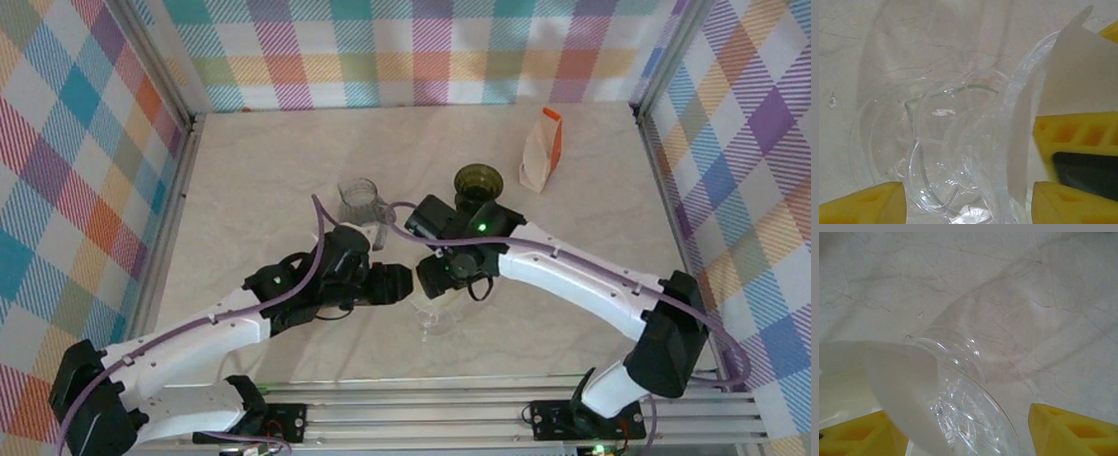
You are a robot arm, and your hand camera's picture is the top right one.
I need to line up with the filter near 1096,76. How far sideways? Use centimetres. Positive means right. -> +5.8
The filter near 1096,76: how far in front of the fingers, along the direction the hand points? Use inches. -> 2.3
